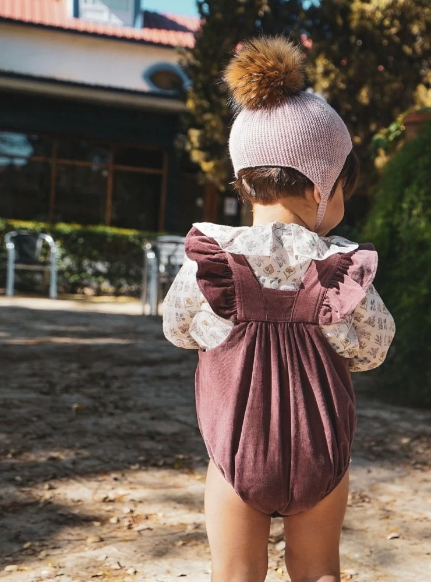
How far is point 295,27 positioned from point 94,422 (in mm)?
8905

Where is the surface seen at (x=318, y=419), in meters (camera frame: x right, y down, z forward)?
(0.22, 0.27, 1.44)

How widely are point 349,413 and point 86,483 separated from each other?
177 centimetres

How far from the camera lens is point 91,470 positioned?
10.2 feet

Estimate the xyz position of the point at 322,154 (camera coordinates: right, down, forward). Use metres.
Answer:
(0.24, -0.30, 1.50)

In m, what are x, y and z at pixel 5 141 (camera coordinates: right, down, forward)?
(-4.33, -3.08, 14.12)

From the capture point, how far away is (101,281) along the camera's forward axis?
12.3 m

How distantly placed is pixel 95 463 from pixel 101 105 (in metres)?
12.1

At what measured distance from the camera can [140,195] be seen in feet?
49.6

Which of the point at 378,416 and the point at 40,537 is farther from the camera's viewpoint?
the point at 378,416

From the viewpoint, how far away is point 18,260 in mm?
11359

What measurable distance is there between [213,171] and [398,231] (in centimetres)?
787

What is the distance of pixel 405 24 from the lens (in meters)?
11.2

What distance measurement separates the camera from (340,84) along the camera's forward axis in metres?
11.2

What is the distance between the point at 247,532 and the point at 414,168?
130 inches

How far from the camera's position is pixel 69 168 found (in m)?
14.6

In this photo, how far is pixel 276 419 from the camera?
1.42 m

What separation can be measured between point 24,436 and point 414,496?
6.39ft

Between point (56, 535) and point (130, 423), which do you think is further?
point (130, 423)

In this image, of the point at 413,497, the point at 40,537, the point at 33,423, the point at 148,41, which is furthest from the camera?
the point at 148,41

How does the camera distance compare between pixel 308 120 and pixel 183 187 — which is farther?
pixel 183 187

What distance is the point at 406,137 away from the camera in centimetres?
480

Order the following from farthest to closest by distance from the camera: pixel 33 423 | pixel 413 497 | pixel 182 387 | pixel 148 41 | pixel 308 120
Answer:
1. pixel 148 41
2. pixel 182 387
3. pixel 33 423
4. pixel 413 497
5. pixel 308 120
